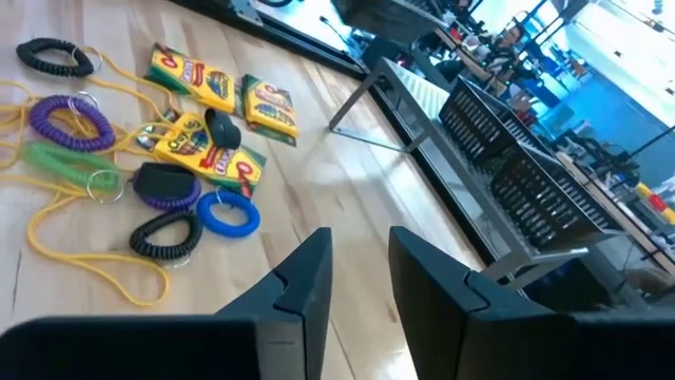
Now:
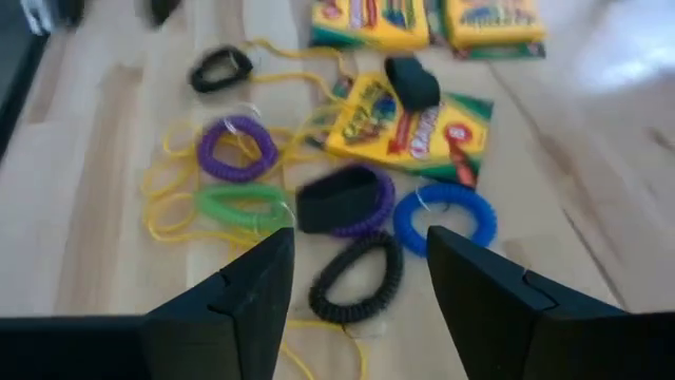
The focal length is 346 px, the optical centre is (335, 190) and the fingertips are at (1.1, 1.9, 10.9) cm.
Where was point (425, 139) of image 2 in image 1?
[224, 165]
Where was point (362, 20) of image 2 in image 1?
[191, 78]
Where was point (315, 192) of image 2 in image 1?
[156, 168]
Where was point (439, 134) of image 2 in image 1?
[233, 165]
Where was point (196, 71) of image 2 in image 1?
[32, 50]
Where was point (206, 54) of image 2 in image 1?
[46, 41]
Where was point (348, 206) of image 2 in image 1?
[176, 184]
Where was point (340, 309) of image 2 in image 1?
[154, 249]
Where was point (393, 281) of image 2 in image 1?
[193, 241]
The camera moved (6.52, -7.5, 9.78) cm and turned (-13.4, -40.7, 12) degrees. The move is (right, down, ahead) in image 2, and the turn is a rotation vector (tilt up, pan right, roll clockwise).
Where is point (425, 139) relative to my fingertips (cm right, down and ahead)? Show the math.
Same point in image 1: (224, 165)
Lens distortion: small
With the camera's turn undone = (224, 165) rotated by (13.4, 40.7, -12) degrees = (468, 74)
Disparity in y = 74 - 139 = -65 px
Pixels from centre = 74 - 190 = -116 px
Depth = (focal length × move down - pixels from centre × move ahead) / disparity = (346 × (-7.5) - (-116) × 9.78) / (-65) = (-2595 - (-1134.48)) / (-65) = -1460.52 / (-65) = 22.5 cm
Right of the camera = (x - centre x) × depth / focal length = (425 - 335) × 22.5 / 346 = 5.9 cm
Down from the camera = (y - centre y) × depth / focal length = (139 - 190) × 22.5 / 346 = -3.3 cm
Offset = (right, down, depth) - fingertips = (5.9, -3.3, 22.5) - (1.1, 1.9, 10.9) = (4.8, -5.2, 11.6) cm
Between the fingers? no
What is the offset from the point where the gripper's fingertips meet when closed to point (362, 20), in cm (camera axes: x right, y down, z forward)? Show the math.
Same point in image 1: (191, 78)
Lens distortion: small
With the camera's turn undone = (191, 78) rotated by (13.4, 40.7, -12) degrees = (415, -5)
Disparity in x = 415 - 362 = 53 px
Pixels from centre = 415 - 335 = 80 px
Depth = (focal length × move right - pixels from centre × move ahead) / disparity = (346 × 6.52 - 80 × 9.78) / 53 = (2255.92 - 782.4) / 53 = 1473.52 / 53 = 27.8 cm
Right of the camera = (x - centre x) × depth / focal length = (362 - 335) × 27.8 / 346 = 2.2 cm
Down from the camera = (y - centre y) × depth / focal length = (20 - 190) × 27.8 / 346 = -13.7 cm
Offset = (right, down, depth) - fingertips = (2.2, -13.7, 27.8) - (1.1, 1.9, 10.9) = (1.1, -15.6, 16.9) cm
Between the fingers? no
